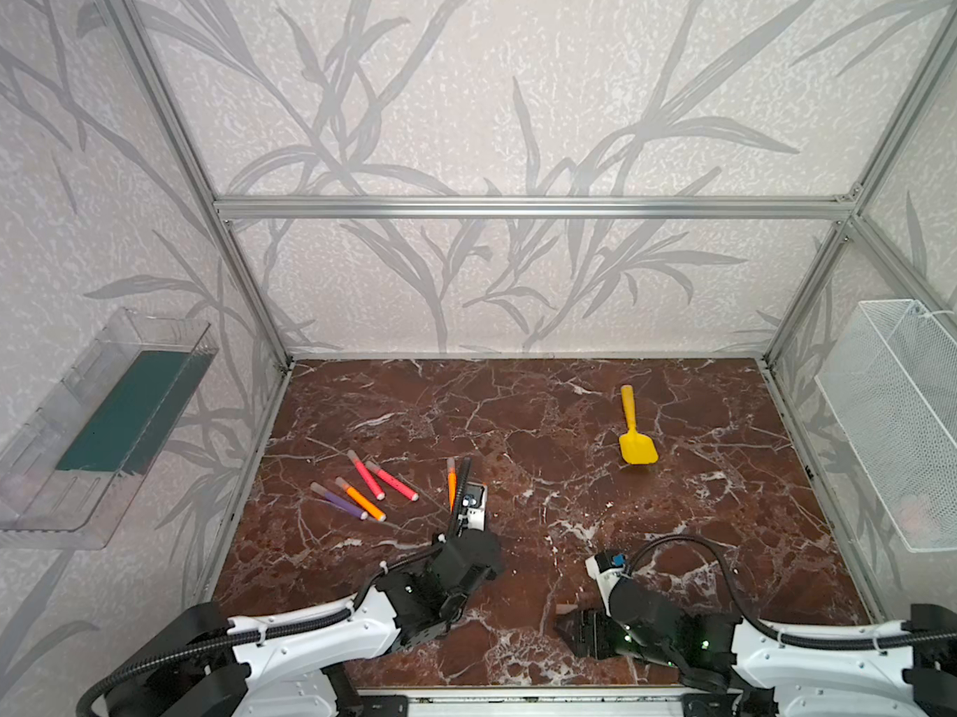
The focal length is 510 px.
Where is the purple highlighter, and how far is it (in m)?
(318, 489), 1.001 m
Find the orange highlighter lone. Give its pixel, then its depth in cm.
(379, 514), 96.5 cm
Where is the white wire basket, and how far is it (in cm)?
(937, 476), 78.4 cm
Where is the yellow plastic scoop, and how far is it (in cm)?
(637, 448), 106.0 cm
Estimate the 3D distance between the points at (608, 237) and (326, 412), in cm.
71.0
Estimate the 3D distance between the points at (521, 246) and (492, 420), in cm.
37.2
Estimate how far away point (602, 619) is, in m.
0.734
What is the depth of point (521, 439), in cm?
109.0
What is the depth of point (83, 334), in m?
0.695
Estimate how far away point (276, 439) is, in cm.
108.6
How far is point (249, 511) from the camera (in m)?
0.981
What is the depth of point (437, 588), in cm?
63.1
